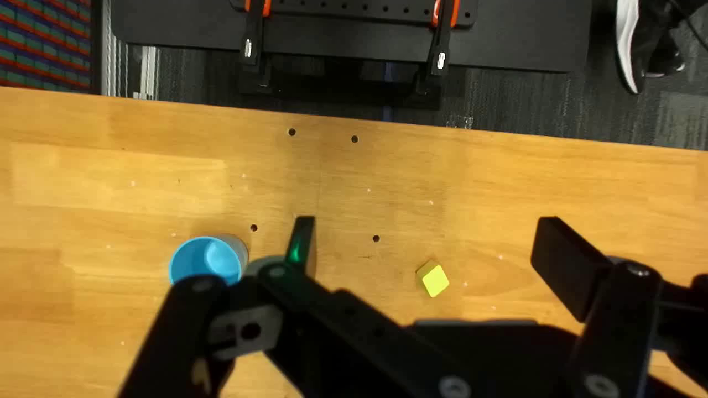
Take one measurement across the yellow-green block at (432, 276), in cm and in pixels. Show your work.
Actual span: about 3.9 cm
Endpoints: (425, 264), (442, 291)
Span in the image = sqrt((442 - 425)^2 + (291 - 264)^2) = 32 px
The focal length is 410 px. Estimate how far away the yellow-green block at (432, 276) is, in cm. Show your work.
Depth = focal length * actual span / span in the image = 410 * 3.9 / 32 = 50.0 cm
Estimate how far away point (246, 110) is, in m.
0.516
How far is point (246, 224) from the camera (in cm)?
52.2
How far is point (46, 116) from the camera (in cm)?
51.2
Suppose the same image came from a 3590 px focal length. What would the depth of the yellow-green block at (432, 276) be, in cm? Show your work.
Depth = focal length * actual span / span in the image = 3590 * 3.9 / 32 = 437.5 cm
